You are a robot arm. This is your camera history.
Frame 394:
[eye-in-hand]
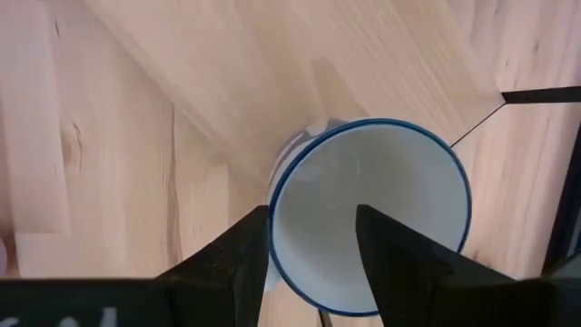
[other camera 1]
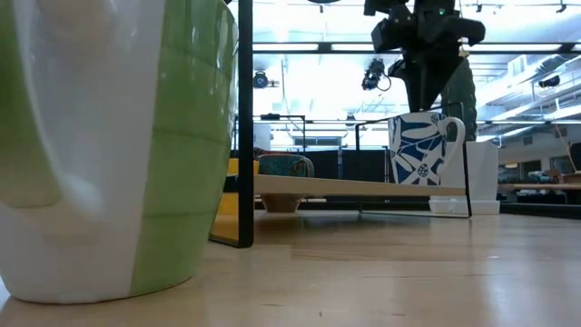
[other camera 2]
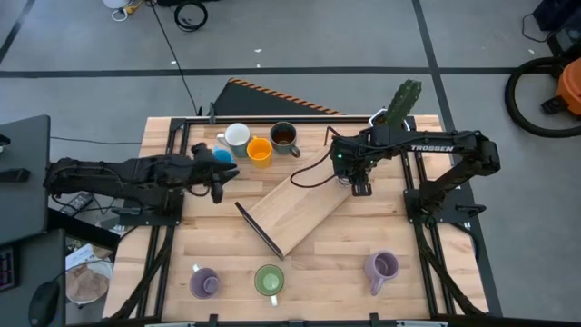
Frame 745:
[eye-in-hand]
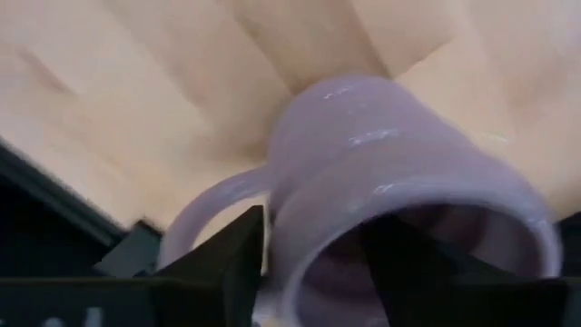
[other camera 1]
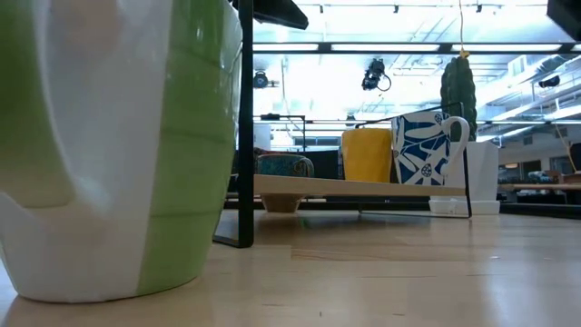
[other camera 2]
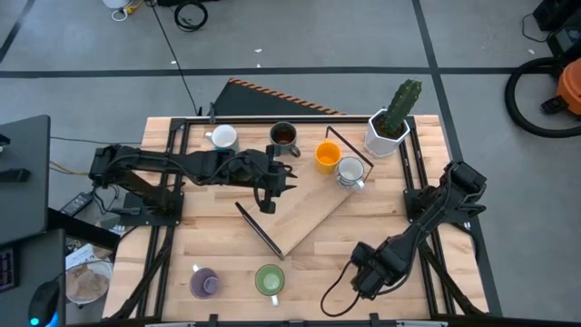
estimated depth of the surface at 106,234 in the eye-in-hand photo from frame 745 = 0.19 m.
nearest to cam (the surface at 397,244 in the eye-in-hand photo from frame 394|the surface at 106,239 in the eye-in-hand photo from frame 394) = The surface at 397,244 in the eye-in-hand photo from frame 394.
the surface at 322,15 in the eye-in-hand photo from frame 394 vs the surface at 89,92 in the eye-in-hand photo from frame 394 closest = The surface at 322,15 in the eye-in-hand photo from frame 394.
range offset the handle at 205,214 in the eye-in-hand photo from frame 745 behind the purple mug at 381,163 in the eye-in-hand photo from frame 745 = 0.07 m.
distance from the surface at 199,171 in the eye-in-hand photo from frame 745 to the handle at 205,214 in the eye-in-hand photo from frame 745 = 0.04 m.
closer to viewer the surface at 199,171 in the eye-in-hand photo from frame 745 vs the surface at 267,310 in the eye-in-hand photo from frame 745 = The surface at 267,310 in the eye-in-hand photo from frame 745.
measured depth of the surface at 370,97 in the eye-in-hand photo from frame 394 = 0.22 m.
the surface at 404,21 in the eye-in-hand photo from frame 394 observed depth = 0.21 m.
